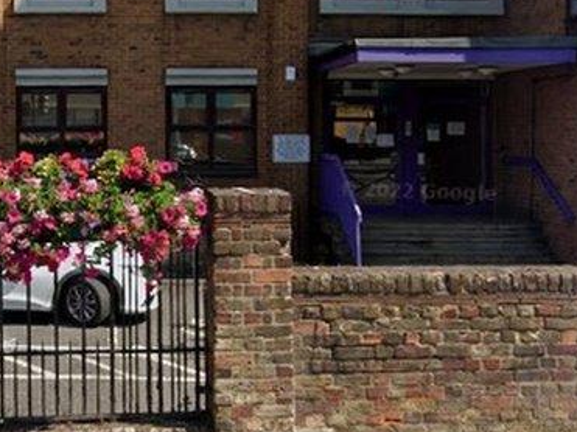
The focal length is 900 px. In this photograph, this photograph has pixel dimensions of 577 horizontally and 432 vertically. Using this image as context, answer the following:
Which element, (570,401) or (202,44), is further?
(202,44)

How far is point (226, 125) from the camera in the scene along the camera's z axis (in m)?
15.8

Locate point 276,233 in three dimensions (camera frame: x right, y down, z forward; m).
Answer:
(-0.07, 0.10, 5.38)

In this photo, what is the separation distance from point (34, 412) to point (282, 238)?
8.61ft

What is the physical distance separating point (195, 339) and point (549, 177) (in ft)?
31.8

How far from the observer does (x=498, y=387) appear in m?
5.68

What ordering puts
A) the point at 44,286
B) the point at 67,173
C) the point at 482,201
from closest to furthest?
1. the point at 67,173
2. the point at 44,286
3. the point at 482,201

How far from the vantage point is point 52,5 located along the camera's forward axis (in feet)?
50.1

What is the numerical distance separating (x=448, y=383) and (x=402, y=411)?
340mm

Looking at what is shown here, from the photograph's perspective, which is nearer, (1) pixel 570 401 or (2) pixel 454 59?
(1) pixel 570 401

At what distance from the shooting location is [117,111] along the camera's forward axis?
15.5 m

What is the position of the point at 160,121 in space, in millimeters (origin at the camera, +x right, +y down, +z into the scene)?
(-2207, -1638, 15572)

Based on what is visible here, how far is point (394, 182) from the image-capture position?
16.6 m

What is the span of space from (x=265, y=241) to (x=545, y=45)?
834 centimetres

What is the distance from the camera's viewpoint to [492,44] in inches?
485

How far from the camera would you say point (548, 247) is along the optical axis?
14020mm

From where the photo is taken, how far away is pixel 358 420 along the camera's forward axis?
5643 mm

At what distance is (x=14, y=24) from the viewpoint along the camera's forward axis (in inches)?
604

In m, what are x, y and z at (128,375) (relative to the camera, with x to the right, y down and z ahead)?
(-1.04, 1.03, 5.95)

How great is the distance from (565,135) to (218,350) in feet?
31.0

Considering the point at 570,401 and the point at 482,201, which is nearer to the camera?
the point at 570,401

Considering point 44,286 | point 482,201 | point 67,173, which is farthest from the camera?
point 482,201

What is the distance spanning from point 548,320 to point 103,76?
11.3 metres
